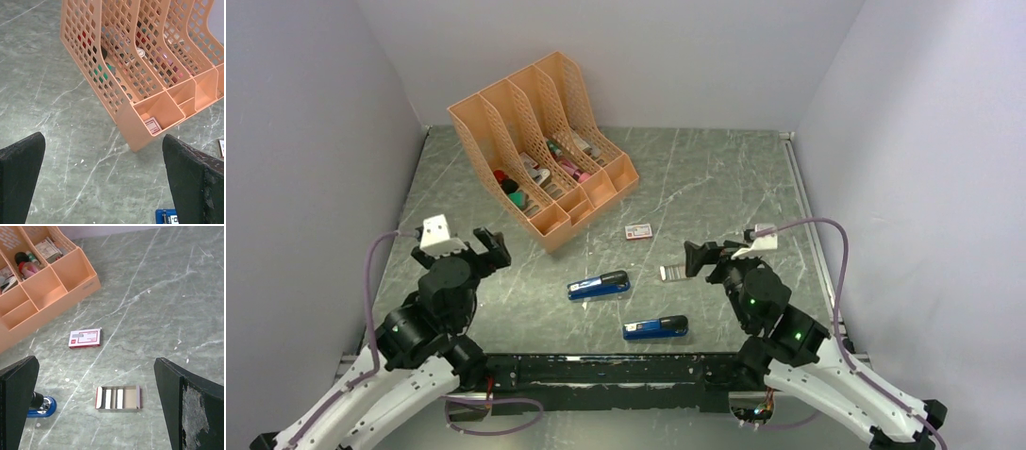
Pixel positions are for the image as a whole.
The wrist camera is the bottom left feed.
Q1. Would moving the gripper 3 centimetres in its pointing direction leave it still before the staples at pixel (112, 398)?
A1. yes

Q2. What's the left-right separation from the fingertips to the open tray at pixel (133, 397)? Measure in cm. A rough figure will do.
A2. right by 6 centimetres

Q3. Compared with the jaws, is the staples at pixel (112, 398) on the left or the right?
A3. right

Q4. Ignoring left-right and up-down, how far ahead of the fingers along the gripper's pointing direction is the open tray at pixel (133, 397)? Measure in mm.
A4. about 62 millimetres

